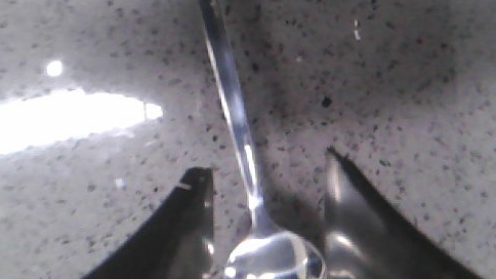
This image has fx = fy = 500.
Teleop check — nudging the hand 0.9 in forward, would it still be short of the spoon at (274,272)?
Yes
Up or down from the gripper's aim in the wrist cam: how far to the spoon at (274,272) (inches)? Just the number. Use signs: + is up.
-2.5
